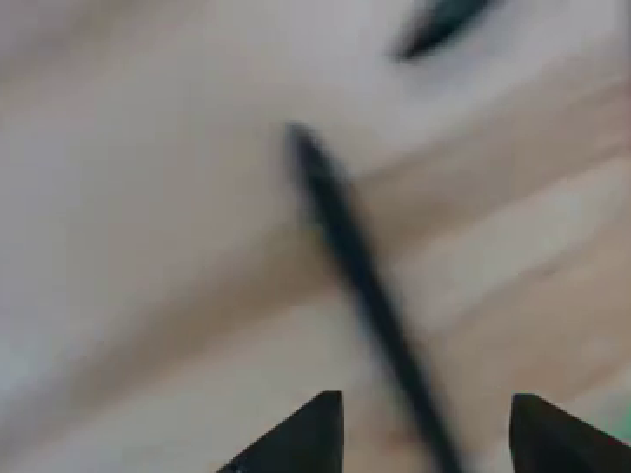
**Question:** If the end effector travels 2 centimetres straight along where it's pointed, does it stop short of the dark pen?
**Answer:** yep

**Question:** How far to the left or right of where the gripper is pointing is the dark pen? Roughly is fine. Don't use digits.
**Answer:** one centimetre to the left

